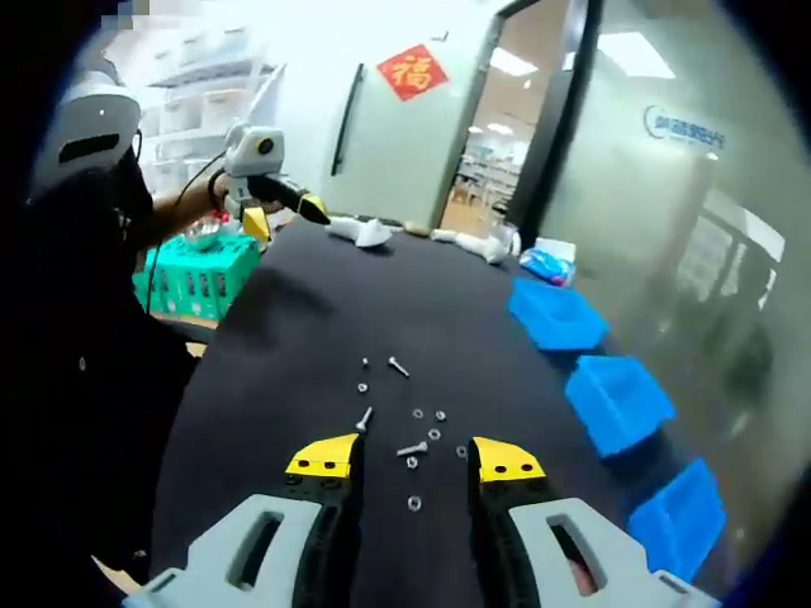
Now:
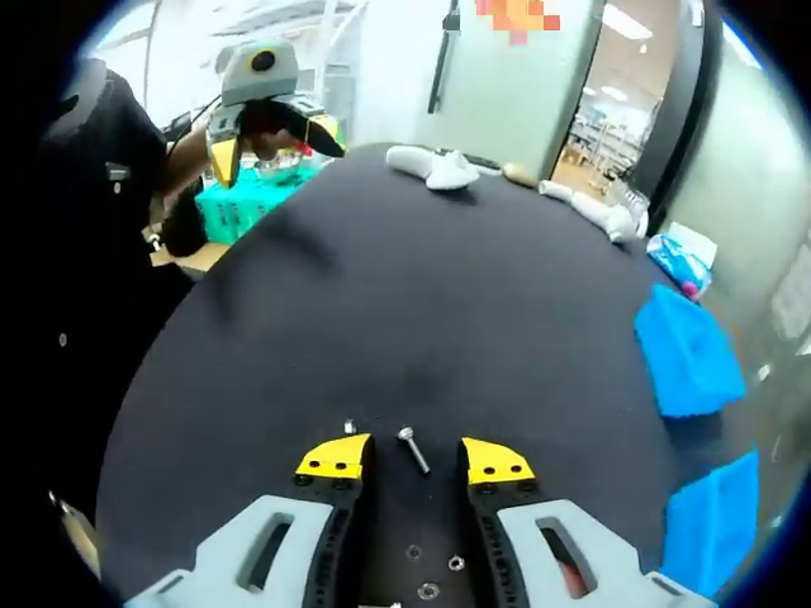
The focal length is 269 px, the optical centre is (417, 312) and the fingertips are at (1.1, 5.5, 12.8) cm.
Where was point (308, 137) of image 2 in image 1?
[300, 210]
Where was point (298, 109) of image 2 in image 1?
[289, 187]
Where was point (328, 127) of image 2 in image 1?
[317, 204]
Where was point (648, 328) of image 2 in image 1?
[516, 307]
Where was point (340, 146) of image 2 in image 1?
[327, 217]
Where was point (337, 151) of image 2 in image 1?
[325, 221]
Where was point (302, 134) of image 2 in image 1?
[294, 207]
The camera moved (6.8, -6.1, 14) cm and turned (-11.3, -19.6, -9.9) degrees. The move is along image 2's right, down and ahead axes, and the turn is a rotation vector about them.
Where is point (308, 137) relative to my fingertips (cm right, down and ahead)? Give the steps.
Same point in image 1: (300, 210)
Lens distortion: large, but it has little effect on this depth
With the camera's turn undone = (300, 210) rotated by (11.3, 19.6, 9.9) degrees = (416, 142)
Shift in x = 416 - 308 = 108 px
Pixels from centre = 416 - 417 = -1 px
Depth = (focal length × move right - pixels from centre × move ahead) / shift = (269 × 6.8 - (-1) × 14) / 108 = (1829.2 - (-14)) / 108 = 1843.2 / 108 = 17.1 cm
Right of the camera ≈ -8.9 cm
Down from the camera ≈ -14.3 cm
From the fingertips = (right, down, depth) - fingertips = (-8.9, -14.3, 17.1) - (1.1, 5.5, 12.8) = (-10.0, -19.8, 4.3) cm
Between the fingers? no
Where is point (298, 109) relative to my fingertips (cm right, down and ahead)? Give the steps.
Same point in image 1: (289, 187)
Lens distortion: too large to triangulate
Depth by eye ≈ 16.9 cm
Right of the camera ≈ -10.6 cm
Down from the camera ≈ -18.0 cm
From the fingertips = (right, down, depth) - fingertips = (-10.6, -18.0, 16.9) - (1.1, 5.5, 12.8) = (-11.7, -23.5, 4.1) cm
Between the fingers? no
